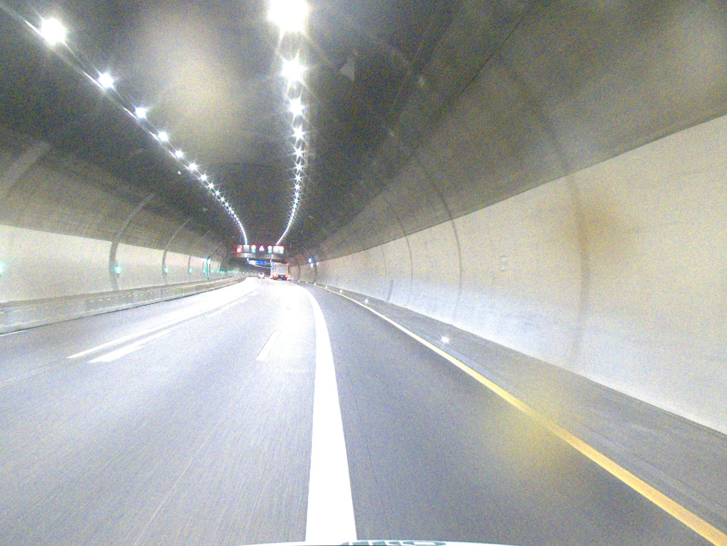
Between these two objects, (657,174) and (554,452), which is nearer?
(554,452)

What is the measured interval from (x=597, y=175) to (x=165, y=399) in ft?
22.0

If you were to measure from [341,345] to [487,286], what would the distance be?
14.9 ft

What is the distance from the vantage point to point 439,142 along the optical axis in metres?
18.3

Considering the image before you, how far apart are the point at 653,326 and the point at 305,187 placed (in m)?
42.5

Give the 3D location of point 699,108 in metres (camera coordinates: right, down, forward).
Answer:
(3.46, -1.62, 7.63)

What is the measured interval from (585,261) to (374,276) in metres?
36.3

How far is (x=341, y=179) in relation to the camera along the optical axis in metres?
38.1

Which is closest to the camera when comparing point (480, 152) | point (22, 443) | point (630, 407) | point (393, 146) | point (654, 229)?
point (22, 443)

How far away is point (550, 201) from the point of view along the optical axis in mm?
12941

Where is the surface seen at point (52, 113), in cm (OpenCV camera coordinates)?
(-1084, -530, 2539)

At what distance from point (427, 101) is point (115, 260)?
35.8 m

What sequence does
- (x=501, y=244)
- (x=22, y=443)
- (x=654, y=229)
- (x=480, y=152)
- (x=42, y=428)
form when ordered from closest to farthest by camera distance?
(x=22, y=443), (x=42, y=428), (x=654, y=229), (x=480, y=152), (x=501, y=244)

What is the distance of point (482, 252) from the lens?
18863 millimetres

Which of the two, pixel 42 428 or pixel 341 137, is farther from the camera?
pixel 341 137

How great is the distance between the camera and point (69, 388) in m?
9.39

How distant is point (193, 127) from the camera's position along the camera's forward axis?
34.7 m

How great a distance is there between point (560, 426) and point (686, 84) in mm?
3624

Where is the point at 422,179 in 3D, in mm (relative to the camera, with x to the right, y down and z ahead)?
(1819, -2736, 22574)

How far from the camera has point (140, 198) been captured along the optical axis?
1769 inches

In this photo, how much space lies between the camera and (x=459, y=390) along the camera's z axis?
391 inches

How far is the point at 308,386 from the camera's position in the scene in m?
9.99
